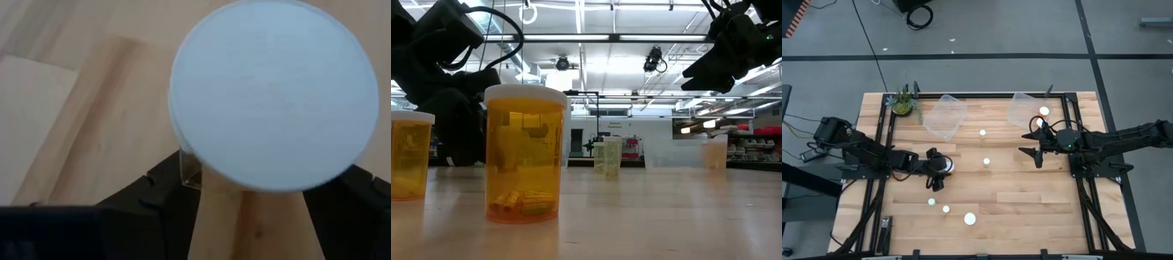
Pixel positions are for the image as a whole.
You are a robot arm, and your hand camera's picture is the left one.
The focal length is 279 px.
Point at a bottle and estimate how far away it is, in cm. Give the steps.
Location: (274, 92)
Opposite edges: (169, 94), (378, 94)
Apparent size = 378 − 169 = 209 px
Physical size ≈ 4.7 cm
Distance from the camera = focal length × physical size / apparent size = 279 × 4.7 / 209 = 6.3 cm
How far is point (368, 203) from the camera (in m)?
0.06
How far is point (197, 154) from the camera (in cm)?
5.8
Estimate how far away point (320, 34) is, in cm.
6.6
